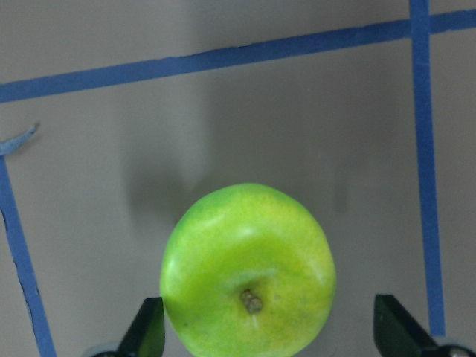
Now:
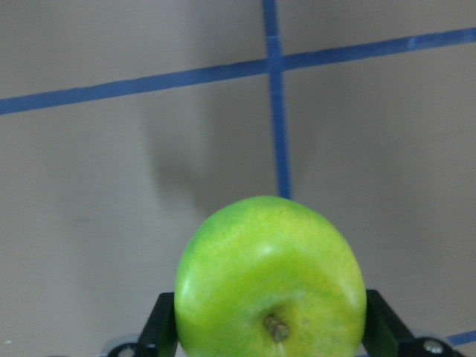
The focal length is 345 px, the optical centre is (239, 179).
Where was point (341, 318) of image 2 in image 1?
moved
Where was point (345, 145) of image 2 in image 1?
out of view
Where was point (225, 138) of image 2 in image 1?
[352, 120]
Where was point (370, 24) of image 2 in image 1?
out of view
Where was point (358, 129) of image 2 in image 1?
out of view
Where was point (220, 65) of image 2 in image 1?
[351, 28]
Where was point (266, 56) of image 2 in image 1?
[409, 16]
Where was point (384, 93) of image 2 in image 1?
out of view
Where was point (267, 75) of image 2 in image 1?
[410, 40]
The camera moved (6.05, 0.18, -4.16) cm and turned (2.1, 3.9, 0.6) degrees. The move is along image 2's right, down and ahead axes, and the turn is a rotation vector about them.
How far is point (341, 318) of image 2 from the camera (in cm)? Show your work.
Match in image 1: it moved, so can't triangulate
Depth by eye ≈ 12.9 cm
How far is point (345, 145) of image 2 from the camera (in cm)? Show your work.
Match in image 1: out of view, so can't triangulate
Depth by eye ≈ 25.3 cm
